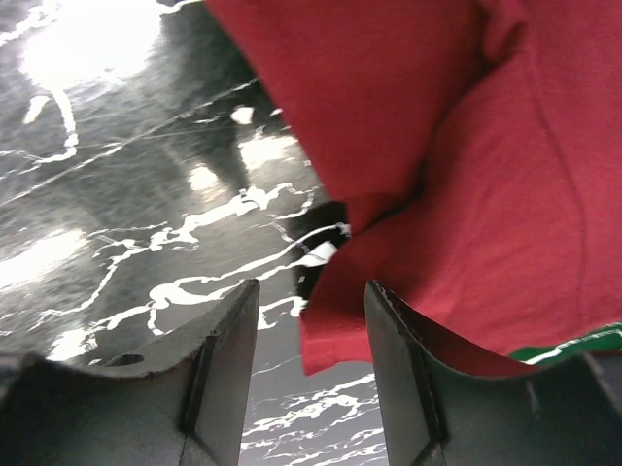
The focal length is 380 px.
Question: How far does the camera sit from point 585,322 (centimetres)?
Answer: 24.5 cm

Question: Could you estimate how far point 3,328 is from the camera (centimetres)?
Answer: 18.5 cm

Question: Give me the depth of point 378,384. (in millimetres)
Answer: 117 mm

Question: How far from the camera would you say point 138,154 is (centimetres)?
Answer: 13.6 cm

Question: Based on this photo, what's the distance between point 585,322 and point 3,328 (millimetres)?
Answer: 335 mm

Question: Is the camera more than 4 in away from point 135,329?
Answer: yes

